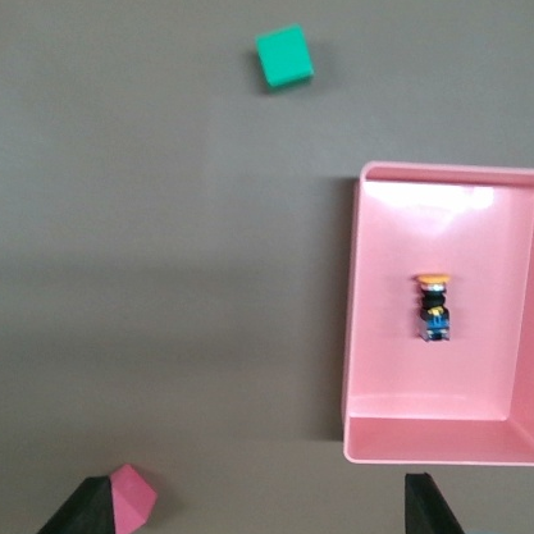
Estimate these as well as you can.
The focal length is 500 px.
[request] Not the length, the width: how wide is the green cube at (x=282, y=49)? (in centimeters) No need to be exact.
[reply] About 5cm.
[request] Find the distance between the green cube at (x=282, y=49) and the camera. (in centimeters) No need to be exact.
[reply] About 51cm.
